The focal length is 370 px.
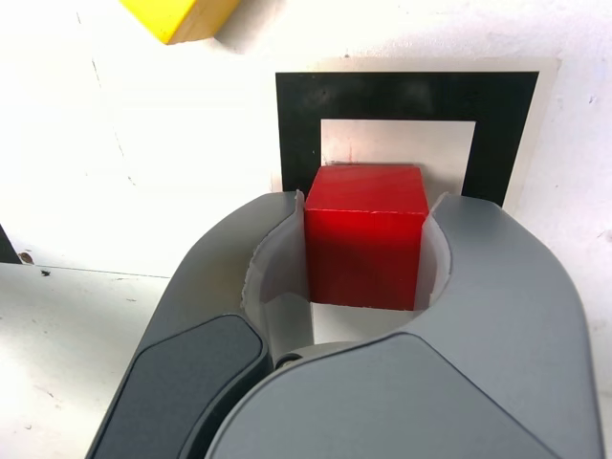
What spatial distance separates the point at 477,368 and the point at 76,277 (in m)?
0.239

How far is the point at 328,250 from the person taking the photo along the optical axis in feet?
0.396

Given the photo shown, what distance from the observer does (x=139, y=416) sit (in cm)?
6.0

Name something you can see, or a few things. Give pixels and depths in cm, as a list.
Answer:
- red cube [365, 249]: 11.8 cm

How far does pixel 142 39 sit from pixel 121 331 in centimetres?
18.4

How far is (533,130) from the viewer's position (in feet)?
0.474

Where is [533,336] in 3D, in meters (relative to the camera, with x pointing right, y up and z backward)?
(0.038, -0.018, -0.061)

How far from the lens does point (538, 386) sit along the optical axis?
0.177 feet

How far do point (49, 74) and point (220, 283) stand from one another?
0.148 m

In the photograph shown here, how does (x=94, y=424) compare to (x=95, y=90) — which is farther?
(x=94, y=424)

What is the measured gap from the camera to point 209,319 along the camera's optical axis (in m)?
0.075

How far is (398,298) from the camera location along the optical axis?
12.2 centimetres

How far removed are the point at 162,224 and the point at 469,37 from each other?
0.162 meters

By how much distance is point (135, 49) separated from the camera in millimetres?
152

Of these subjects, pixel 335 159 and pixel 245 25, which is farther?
pixel 335 159

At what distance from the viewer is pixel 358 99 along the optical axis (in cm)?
14.9

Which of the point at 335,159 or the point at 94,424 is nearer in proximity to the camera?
the point at 335,159

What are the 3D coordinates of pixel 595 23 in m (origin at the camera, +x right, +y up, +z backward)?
(0.098, 0.069, -0.124)
